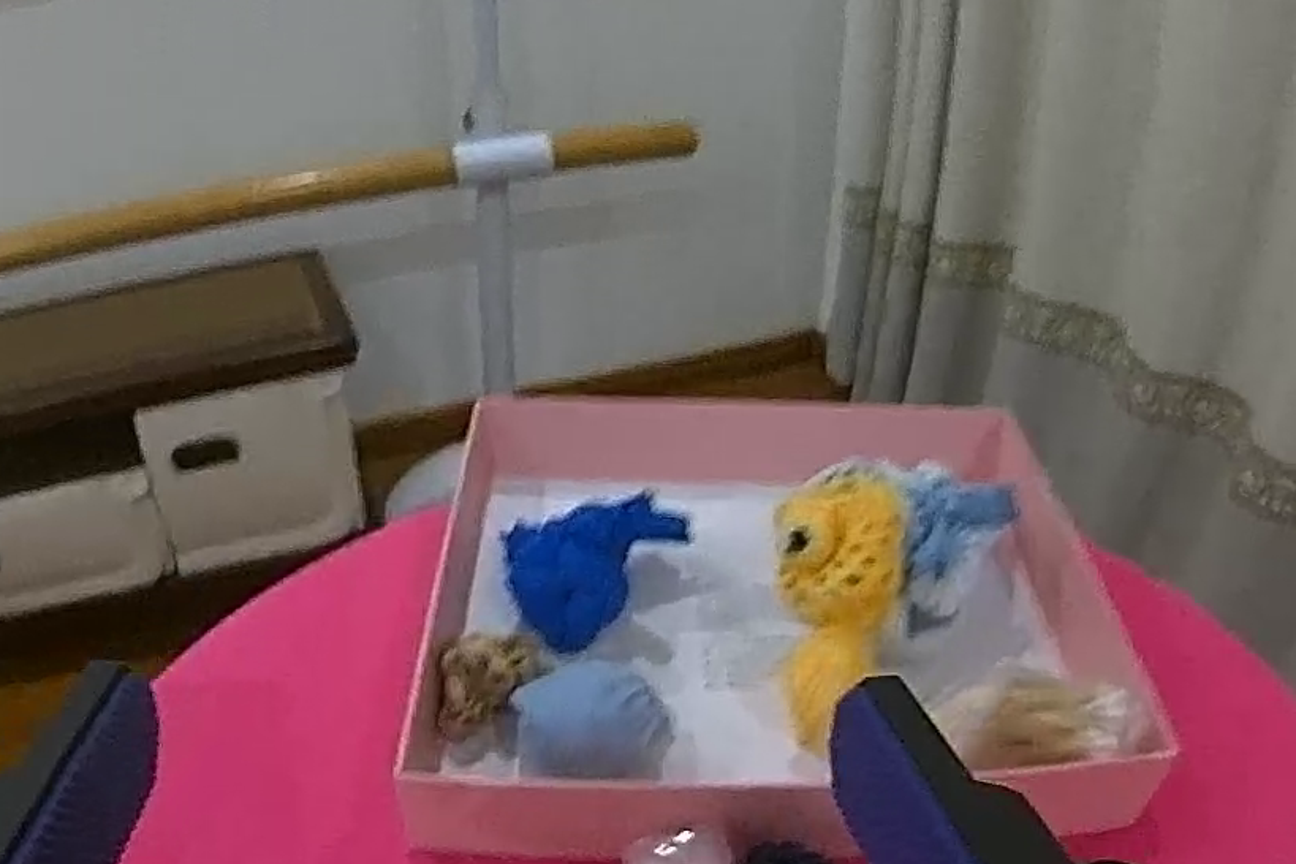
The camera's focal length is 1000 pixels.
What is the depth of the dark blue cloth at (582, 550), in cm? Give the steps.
Physical size ≈ 7.2 cm
Endpoints: (521, 619), (631, 497)
Apparent size = √((631 - 521)² + (619 - 497)²) = 164 px
Depth = focal length · physical size / apparent size = 1000 · 7.2 / 164 = 43.9 cm
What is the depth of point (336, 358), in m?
1.333
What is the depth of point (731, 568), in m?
0.442
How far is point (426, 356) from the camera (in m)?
1.646
